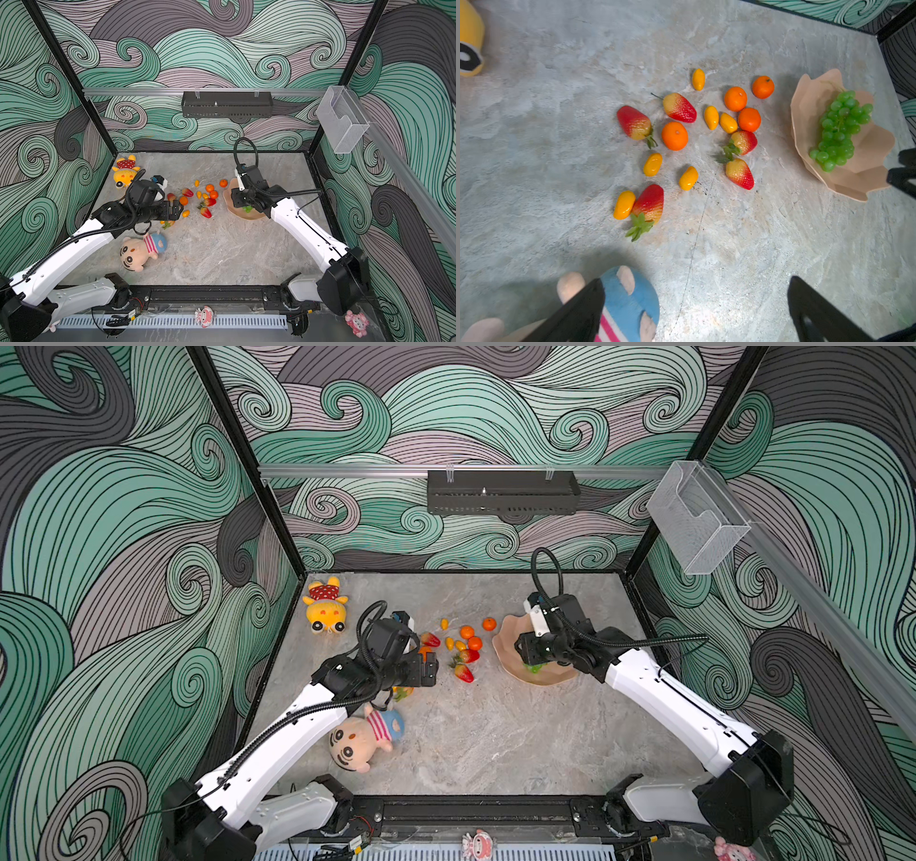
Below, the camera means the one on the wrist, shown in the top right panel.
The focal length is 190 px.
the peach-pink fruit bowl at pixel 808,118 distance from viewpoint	40.4 cm
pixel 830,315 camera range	6.4 cm
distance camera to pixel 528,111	28.8 cm
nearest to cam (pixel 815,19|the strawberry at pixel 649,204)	the strawberry at pixel 649,204
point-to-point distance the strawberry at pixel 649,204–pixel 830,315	22.5 cm
